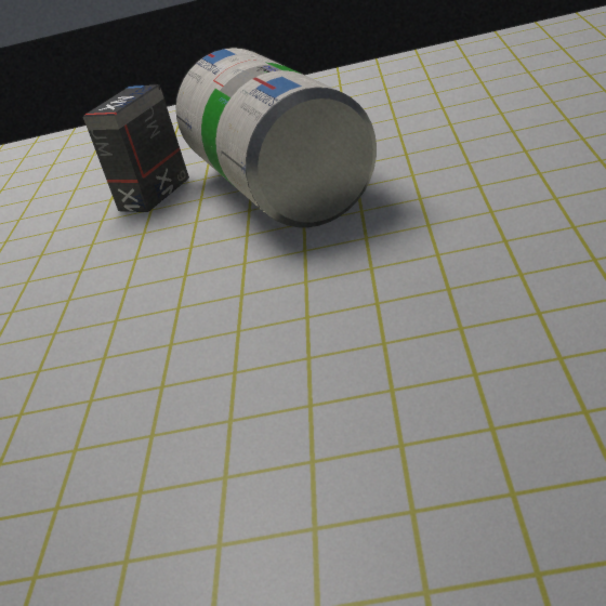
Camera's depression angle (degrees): 31 degrees
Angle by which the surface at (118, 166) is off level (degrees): 90 degrees
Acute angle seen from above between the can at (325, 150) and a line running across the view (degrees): 66 degrees
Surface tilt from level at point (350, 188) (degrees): 90 degrees
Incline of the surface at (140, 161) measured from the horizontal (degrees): 90 degrees
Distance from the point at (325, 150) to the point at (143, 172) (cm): 12 centimetres
